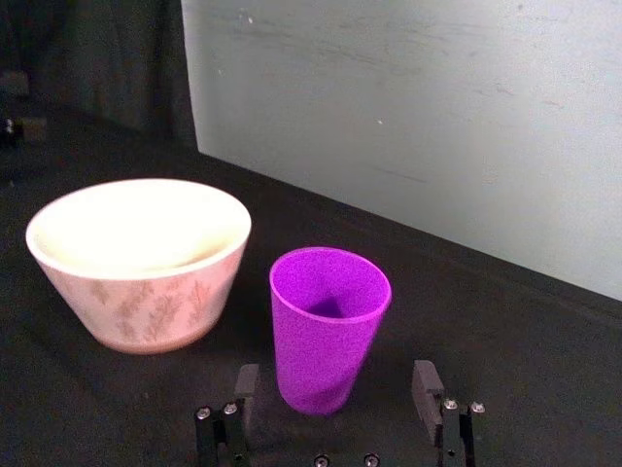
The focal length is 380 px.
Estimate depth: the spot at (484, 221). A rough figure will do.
About 69 cm.
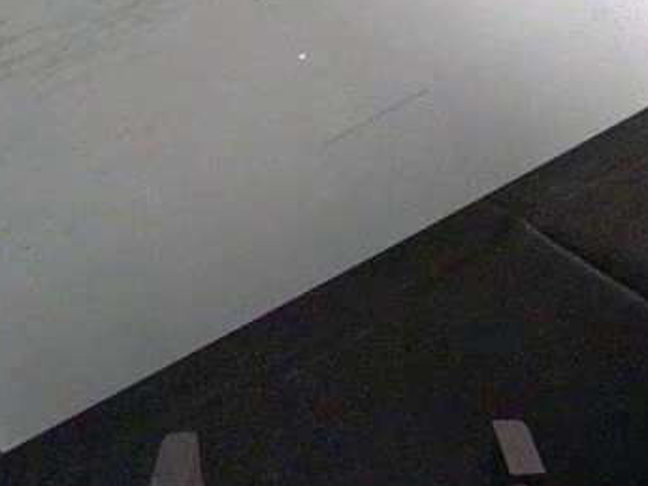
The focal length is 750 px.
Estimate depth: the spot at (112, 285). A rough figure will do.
About 71 cm.
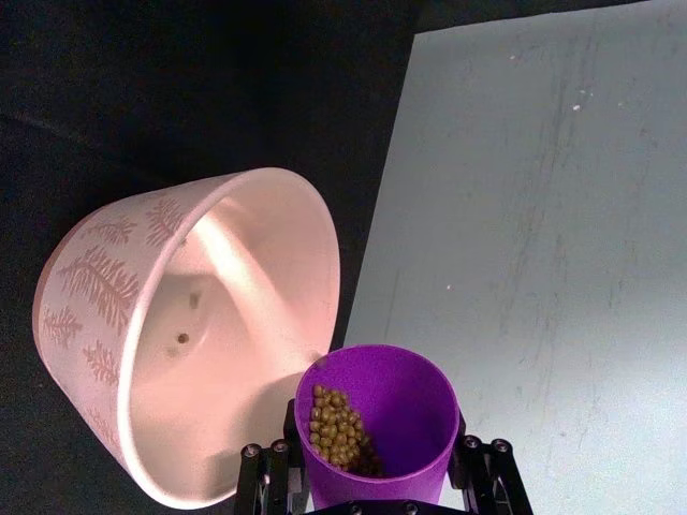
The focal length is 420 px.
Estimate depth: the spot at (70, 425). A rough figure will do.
About 19 cm.
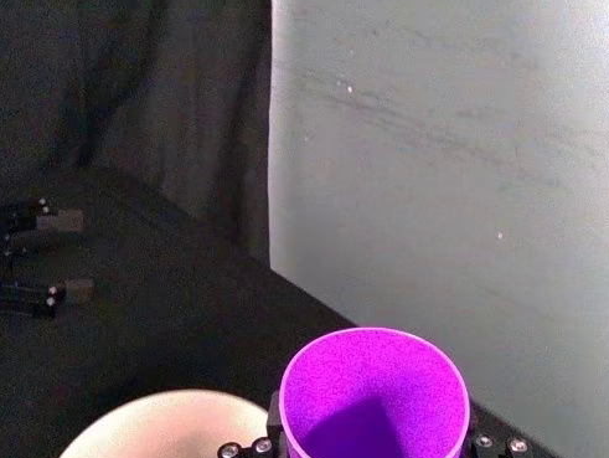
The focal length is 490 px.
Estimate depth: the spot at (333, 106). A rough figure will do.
About 86 cm.
